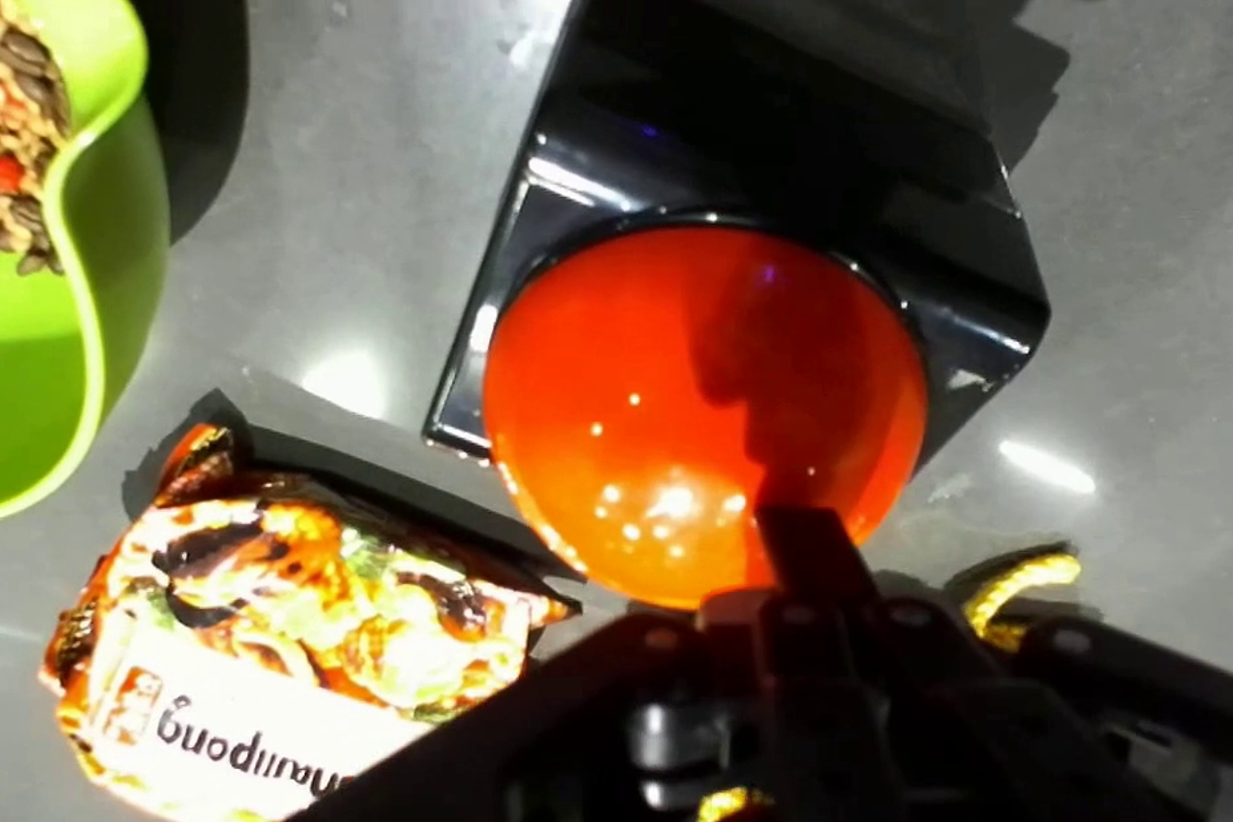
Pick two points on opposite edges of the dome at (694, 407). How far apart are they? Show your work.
Actual size ≈ 8.2 cm
Edge pixels: (511, 496), (893, 311)
Apparent size = √((893 − 511)² + (496 − 311)²) = 424 px
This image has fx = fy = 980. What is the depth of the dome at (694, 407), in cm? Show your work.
Distance from the camera = focal length × actual size / apparent size = 980 × 8.2 / 424 = 19.0 cm
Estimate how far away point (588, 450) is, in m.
0.177
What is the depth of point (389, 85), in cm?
24.6
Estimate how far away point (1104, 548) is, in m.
0.333
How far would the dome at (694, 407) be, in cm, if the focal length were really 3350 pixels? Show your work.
Distance from the camera = focal length × actual size / apparent size = 3350 × 8.2 / 424 = 64.8 cm
